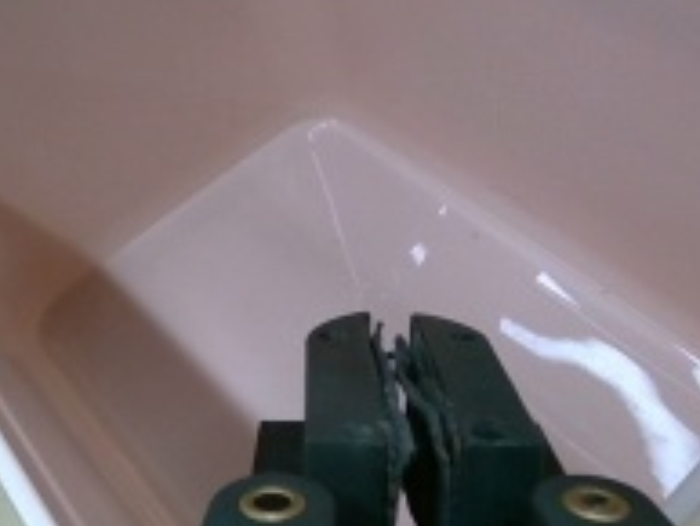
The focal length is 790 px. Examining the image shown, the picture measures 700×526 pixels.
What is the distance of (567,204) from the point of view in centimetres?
24.3

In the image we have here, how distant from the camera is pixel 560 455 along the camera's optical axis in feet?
0.70

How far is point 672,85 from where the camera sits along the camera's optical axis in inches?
7.41

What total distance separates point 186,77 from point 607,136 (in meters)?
0.14

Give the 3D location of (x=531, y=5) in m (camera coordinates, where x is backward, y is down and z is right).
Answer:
(-0.208, -0.065, 0.046)

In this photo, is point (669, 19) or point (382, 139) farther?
point (382, 139)

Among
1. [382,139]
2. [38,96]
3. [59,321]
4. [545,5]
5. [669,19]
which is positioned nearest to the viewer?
[669,19]

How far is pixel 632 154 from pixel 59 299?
7.60 inches

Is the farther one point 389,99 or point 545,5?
point 389,99

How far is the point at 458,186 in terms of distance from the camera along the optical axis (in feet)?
0.91

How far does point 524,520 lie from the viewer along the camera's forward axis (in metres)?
0.07

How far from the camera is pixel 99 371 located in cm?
25.5

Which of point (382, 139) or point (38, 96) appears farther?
point (382, 139)

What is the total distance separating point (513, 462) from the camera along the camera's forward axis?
0.07m

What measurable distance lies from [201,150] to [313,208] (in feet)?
0.15

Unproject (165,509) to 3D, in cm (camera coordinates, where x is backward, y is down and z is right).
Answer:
(-22.0, 7.1, -5.3)

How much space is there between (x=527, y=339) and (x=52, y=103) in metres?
0.16

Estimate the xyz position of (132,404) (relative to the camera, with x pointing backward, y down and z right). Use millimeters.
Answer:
(-245, 45, -69)

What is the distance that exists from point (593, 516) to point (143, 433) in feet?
0.64

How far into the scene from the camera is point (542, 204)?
25.3 cm

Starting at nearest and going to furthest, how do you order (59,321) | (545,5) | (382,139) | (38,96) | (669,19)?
(669,19), (545,5), (38,96), (59,321), (382,139)

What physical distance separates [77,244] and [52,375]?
47 mm

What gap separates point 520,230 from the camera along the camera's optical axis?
261 mm
